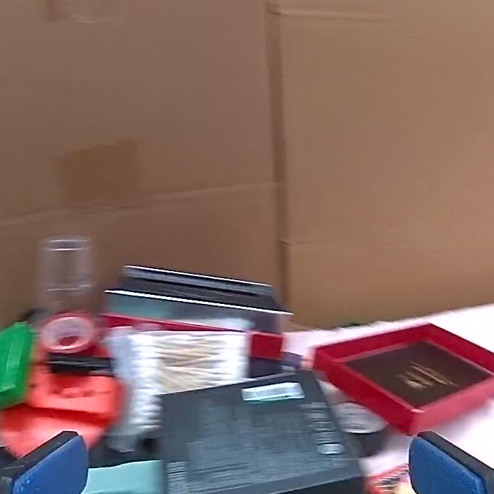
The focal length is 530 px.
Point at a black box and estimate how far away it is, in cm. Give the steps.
Location: (258, 465)
Edge pixels: (163, 483), (352, 450)
Apparent span = √((352 − 163)² + (483 − 450)²) = 192 px
Real span ≈ 9.2 cm
Distance from the camera = focal length × real span / apparent span = 530 × 9.2 / 192 = 25.4 cm
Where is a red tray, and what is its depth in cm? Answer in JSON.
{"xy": [332, 360], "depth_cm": 34.5}
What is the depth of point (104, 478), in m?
0.30
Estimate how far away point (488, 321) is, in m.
0.48
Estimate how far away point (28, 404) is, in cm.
34.8
